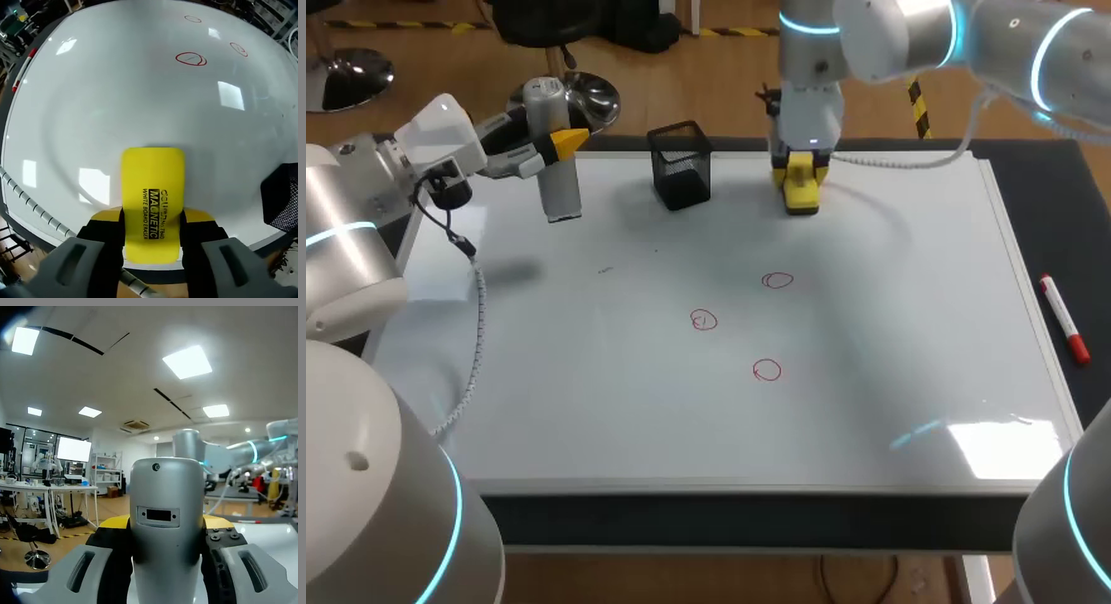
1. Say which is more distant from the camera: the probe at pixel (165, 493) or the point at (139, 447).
the point at (139, 447)
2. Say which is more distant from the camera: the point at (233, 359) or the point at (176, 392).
the point at (176, 392)
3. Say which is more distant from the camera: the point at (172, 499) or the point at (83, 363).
the point at (83, 363)
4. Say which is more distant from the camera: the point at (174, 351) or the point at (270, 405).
the point at (270, 405)
